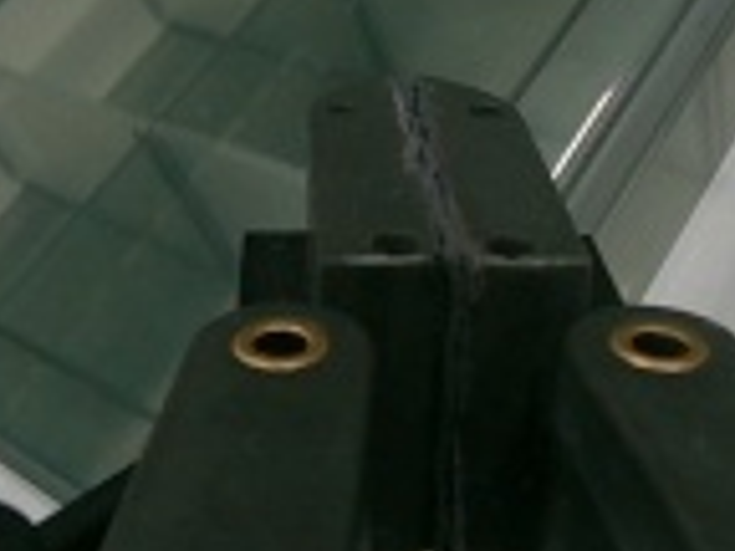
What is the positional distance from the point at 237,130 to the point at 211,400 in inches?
4.24

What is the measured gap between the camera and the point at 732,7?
0.154 metres

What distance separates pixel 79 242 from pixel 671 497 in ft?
0.358

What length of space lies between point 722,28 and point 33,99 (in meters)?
0.105

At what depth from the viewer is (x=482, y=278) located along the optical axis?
0.280ft

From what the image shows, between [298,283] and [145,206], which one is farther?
[145,206]

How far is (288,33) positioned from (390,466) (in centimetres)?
10.3

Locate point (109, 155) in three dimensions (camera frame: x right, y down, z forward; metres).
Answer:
(-0.039, -0.018, 0.165)

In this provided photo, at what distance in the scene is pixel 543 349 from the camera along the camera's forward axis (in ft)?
0.290

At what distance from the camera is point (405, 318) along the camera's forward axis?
0.088 metres

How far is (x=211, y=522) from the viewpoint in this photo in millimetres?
63

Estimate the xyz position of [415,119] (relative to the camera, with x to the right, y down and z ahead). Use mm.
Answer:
(5, -16, 115)

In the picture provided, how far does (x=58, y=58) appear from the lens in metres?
0.222

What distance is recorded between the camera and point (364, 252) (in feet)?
0.286

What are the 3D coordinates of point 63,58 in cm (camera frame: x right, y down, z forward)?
(-6.3, -4.5, 22.3)

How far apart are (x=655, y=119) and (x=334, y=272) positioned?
7.2 centimetres

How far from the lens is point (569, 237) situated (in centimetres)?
9.0

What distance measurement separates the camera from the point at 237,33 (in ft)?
0.555

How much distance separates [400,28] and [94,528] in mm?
131
